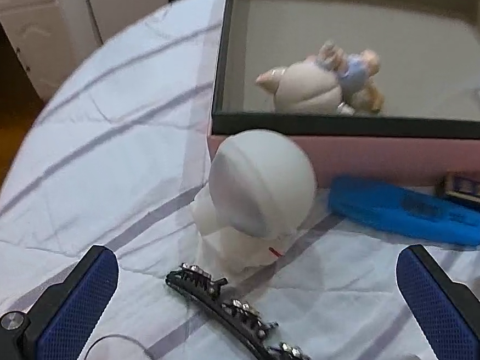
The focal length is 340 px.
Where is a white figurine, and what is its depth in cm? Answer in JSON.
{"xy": [260, 189], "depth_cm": 11.9}
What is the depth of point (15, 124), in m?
1.139
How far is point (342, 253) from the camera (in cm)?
16.3
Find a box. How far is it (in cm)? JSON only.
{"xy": [458, 55], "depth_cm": 26.6}
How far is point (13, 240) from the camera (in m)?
0.157
